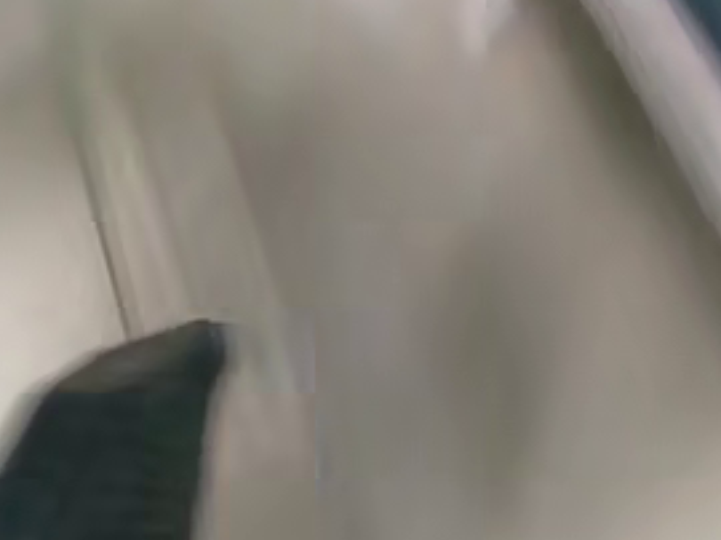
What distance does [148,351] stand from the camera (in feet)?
0.303

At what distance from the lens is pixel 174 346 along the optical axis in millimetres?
96

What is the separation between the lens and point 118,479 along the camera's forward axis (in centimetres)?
7.4

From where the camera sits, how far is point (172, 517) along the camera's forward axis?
0.084 metres
